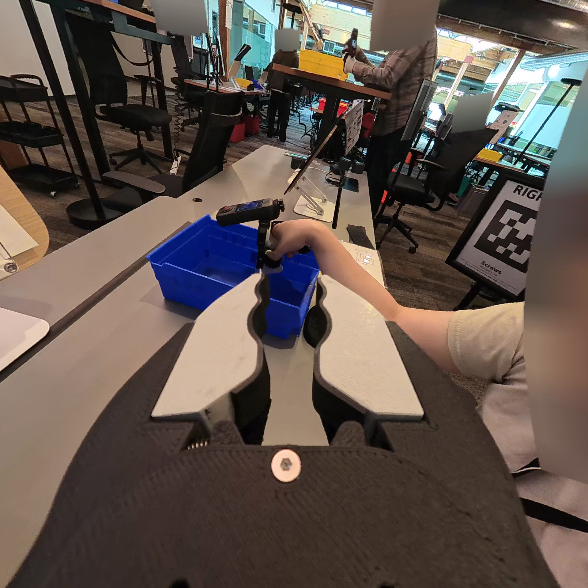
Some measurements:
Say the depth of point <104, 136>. 320.7 cm.
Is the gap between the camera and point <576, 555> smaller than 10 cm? No.
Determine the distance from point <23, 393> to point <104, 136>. 418.6 cm.
